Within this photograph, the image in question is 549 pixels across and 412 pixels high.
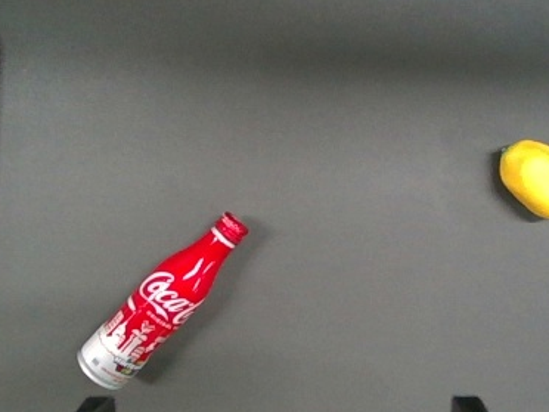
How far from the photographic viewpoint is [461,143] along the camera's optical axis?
21.12 inches

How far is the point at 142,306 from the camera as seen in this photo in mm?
510

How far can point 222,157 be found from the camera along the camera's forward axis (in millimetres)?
547

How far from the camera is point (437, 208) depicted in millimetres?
541

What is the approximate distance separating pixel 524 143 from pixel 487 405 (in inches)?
10.25

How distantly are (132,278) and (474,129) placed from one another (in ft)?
1.179

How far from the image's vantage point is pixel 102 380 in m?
0.519

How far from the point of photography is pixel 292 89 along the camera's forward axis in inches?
21.27

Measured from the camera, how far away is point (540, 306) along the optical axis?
1.779ft

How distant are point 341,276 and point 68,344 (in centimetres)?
27.4

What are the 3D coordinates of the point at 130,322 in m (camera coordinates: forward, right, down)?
(0.512, -0.127, 0.103)

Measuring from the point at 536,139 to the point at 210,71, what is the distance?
1.047 ft

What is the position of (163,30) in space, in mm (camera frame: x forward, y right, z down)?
(542, -104, -165)

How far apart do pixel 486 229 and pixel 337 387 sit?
21.3 cm

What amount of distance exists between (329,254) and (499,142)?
0.644 feet

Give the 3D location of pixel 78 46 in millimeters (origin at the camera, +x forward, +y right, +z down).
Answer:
(546, -182, -150)

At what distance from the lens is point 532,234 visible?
53.8 cm

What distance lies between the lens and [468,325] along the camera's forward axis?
0.546m
